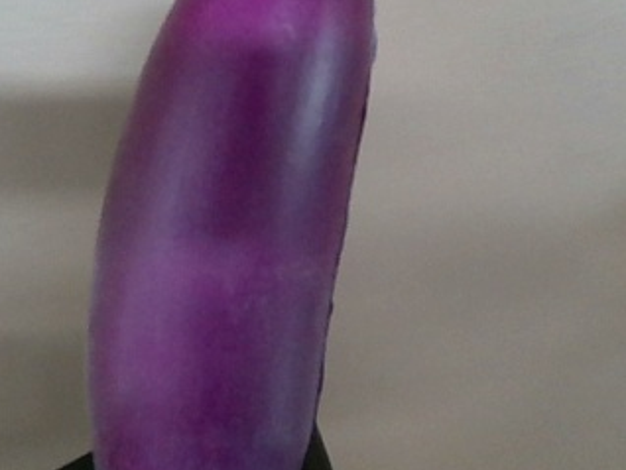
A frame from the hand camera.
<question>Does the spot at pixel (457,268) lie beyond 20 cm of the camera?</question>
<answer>Yes</answer>
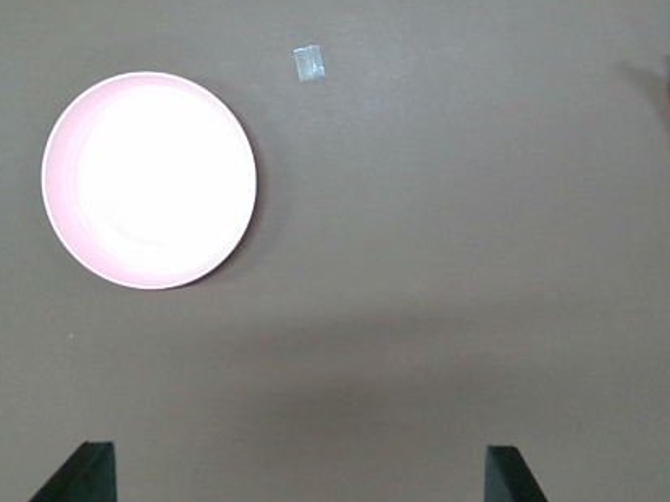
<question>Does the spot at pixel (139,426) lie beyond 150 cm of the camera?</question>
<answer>No</answer>
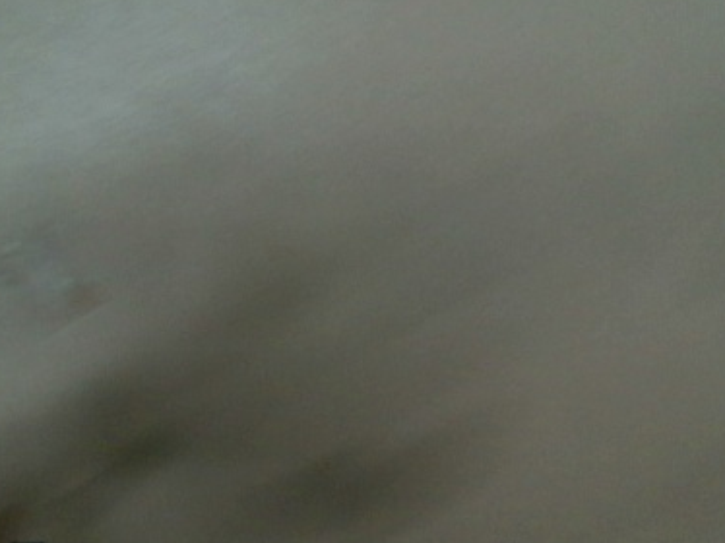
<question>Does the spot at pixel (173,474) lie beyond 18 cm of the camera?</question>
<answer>Yes</answer>
